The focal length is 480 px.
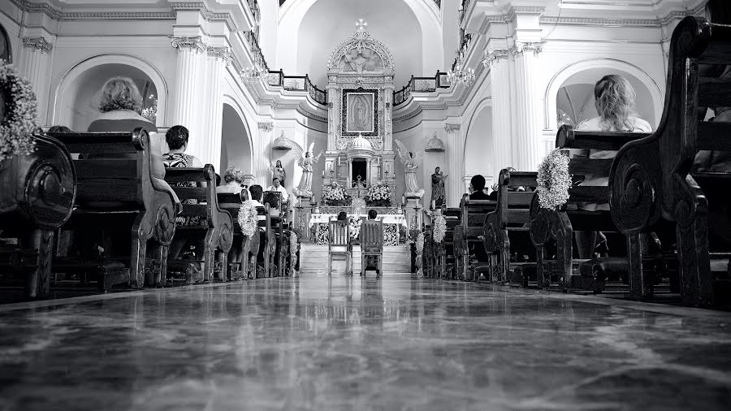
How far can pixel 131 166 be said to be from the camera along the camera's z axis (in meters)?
2.80

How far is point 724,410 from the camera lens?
453mm

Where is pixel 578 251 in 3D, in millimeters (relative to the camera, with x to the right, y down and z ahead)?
(1511, 325, 3395)

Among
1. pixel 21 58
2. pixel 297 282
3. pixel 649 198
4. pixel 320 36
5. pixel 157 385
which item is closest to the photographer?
pixel 157 385

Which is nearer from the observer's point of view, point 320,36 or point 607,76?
point 607,76

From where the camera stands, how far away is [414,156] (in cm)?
1585

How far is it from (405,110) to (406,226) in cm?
502

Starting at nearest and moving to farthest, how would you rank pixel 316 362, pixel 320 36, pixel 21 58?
pixel 316 362 < pixel 21 58 < pixel 320 36

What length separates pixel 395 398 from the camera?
48 centimetres

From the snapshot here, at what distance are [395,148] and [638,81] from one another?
867cm

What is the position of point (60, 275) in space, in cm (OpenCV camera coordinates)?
(-310, 71, 487)

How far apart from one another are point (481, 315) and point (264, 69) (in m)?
13.8

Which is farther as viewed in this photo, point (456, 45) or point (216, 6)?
point (456, 45)

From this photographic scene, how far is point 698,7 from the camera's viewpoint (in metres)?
8.50

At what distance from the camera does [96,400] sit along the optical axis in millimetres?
468

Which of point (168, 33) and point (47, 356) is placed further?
point (168, 33)

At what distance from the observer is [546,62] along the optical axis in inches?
360

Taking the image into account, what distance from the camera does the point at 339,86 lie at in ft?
54.6

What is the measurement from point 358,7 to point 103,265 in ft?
56.1

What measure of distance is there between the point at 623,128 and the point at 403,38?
16.1m

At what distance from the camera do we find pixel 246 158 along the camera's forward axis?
14.1 meters

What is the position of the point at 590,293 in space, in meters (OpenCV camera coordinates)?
(1.19, 0.47, 2.54)

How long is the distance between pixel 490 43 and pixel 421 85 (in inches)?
281
